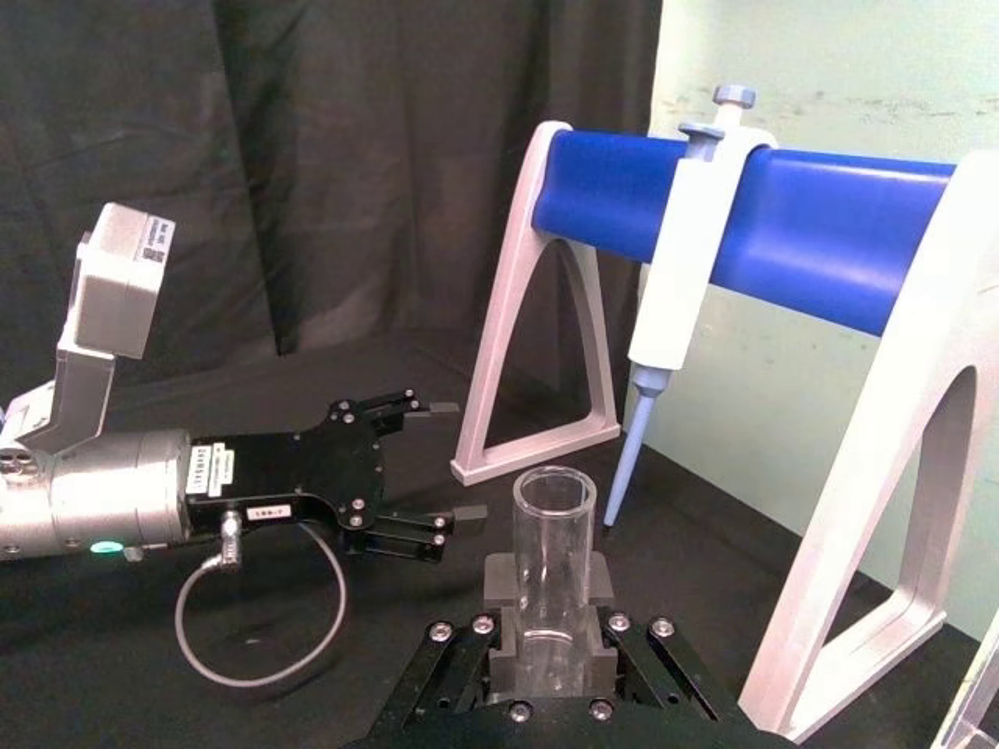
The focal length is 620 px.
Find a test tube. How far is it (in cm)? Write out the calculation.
Pixel: (553, 495)
Opposite edges: (517, 582), (587, 582)
Size in the image = 587 − 517 = 70 px
Real size ≈ 1.6 cm
Depth = focal length × real size / size in the image = 620 × 1.6 / 70 = 14.2 cm
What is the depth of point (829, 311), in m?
0.26
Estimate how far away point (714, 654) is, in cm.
35.7
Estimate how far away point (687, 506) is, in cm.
48.1
